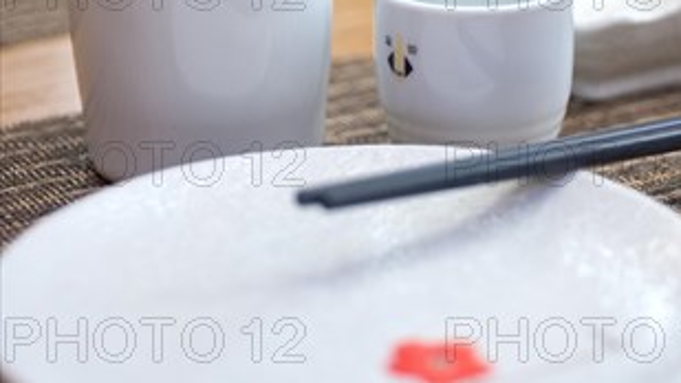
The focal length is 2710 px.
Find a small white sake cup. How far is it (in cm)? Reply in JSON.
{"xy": [472, 49], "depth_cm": 68.1}
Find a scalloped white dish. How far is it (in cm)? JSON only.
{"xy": [660, 7], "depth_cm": 77.3}
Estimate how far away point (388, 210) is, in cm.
63.2
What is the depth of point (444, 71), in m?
0.68
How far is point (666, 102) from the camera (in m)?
0.75
